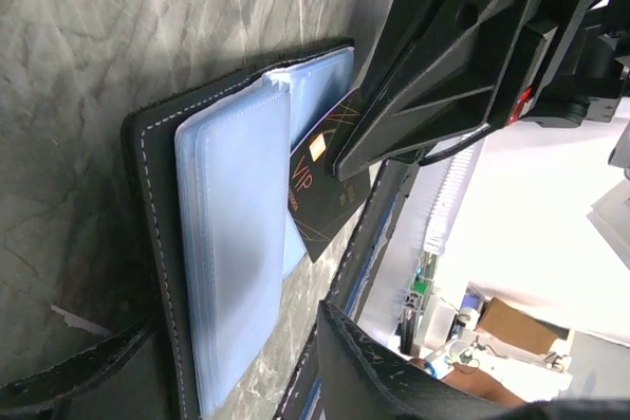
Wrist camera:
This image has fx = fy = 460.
Tell me the gap between the fingertips and the black card. I need it in cm.
Answer:
9.4 cm.
